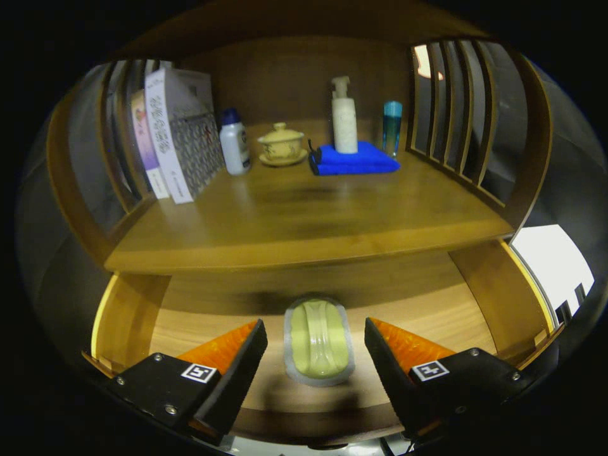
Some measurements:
What depth would a depth sensor at the camera report for the open drawer @ 472,298?
21.4 cm.
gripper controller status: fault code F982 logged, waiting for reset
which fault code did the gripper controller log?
F982
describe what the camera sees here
A two-finger gripper reaches toward an open wooden drawer holding a green item in a clear case, below a shelf with books, bottles, a lidded cup and a folded blue cloth.
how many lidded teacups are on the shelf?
one
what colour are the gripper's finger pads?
orange
